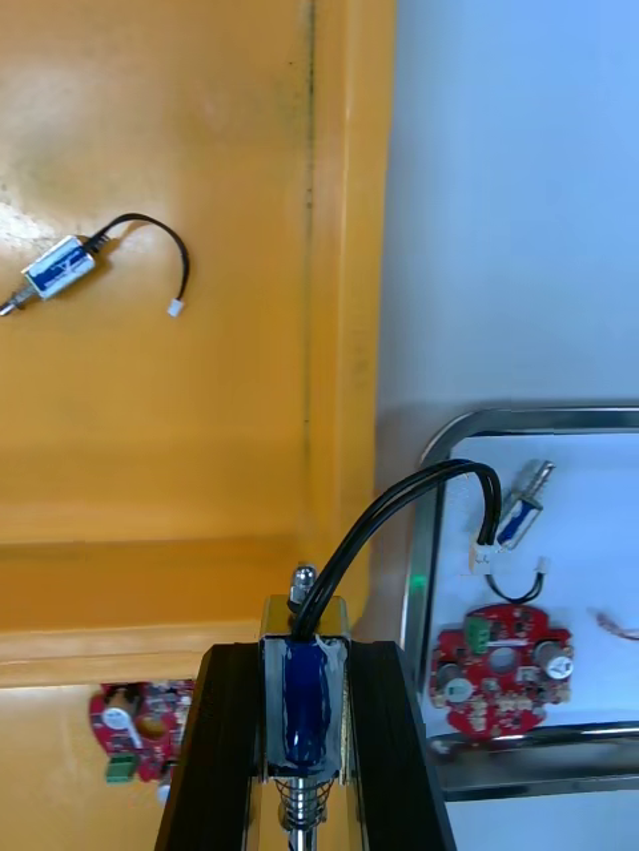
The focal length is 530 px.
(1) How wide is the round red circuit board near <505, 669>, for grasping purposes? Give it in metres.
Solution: 0.08 metres.
